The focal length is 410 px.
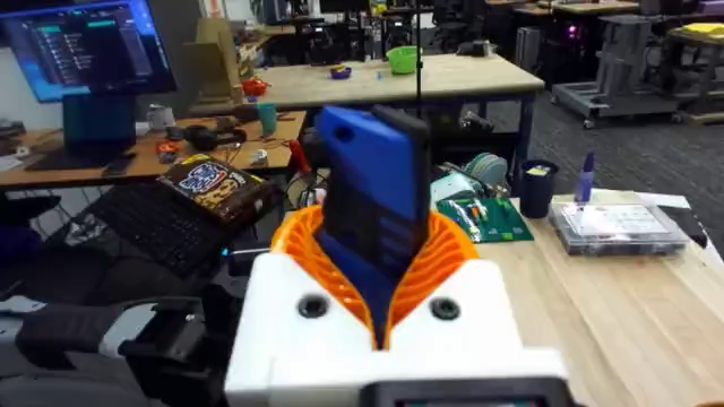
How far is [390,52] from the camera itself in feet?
8.997

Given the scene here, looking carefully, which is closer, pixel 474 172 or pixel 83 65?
pixel 474 172

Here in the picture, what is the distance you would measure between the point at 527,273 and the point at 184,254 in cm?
67.6

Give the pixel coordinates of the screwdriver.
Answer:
[373, 193]

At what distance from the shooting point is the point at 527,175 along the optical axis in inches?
33.79

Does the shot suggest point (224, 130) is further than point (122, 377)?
Yes

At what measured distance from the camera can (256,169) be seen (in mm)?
1486

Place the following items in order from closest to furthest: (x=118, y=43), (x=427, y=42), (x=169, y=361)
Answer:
1. (x=169, y=361)
2. (x=118, y=43)
3. (x=427, y=42)

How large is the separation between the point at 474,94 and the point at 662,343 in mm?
1968

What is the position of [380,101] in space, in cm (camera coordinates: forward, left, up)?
(229.4, -7.9, 53.7)

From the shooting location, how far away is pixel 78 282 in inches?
59.98

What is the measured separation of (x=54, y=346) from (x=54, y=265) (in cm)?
159.3

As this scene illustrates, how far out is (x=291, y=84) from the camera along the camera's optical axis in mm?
2661

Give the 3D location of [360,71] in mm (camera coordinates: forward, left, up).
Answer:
(2869, 43, 876)

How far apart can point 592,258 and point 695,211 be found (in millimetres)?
2616

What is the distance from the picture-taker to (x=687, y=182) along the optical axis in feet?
10.001

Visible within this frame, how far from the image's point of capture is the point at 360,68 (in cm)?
294.8

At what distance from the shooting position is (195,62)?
7.649 ft
